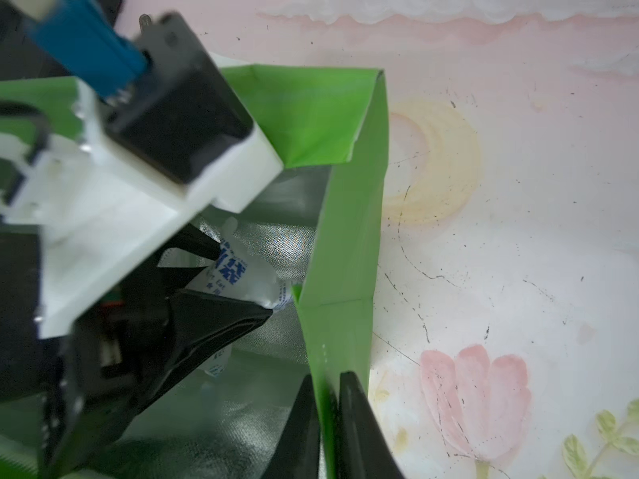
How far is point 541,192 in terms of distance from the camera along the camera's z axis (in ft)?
0.934

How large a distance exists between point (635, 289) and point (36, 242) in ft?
1.419

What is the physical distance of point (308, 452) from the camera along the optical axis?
66mm

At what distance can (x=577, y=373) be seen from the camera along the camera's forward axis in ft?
0.830

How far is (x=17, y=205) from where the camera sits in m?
0.082

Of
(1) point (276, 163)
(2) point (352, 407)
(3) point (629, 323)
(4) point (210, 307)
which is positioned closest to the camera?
(2) point (352, 407)

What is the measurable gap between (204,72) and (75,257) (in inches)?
2.67

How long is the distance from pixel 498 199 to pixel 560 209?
60mm

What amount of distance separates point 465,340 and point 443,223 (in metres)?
0.119

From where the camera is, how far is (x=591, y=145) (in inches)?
11.04

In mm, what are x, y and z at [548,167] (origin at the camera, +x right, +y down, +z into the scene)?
(253, -74, 287)

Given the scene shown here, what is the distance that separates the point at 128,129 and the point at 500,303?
0.329 metres

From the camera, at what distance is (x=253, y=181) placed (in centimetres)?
10.2

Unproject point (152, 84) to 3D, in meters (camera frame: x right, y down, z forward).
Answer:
(-0.048, -0.042, 0.077)

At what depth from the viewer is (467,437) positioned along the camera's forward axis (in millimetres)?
265

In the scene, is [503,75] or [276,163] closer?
[276,163]

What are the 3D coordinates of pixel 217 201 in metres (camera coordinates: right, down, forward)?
(-0.037, -0.013, 0.100)

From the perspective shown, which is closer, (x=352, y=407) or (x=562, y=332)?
(x=352, y=407)

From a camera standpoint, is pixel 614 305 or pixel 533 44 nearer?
pixel 614 305

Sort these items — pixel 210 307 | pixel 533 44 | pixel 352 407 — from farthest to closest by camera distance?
pixel 533 44 > pixel 210 307 > pixel 352 407

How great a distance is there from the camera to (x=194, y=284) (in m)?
0.179

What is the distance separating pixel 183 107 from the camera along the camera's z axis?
0.080m

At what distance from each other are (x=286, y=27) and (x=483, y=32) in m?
0.271
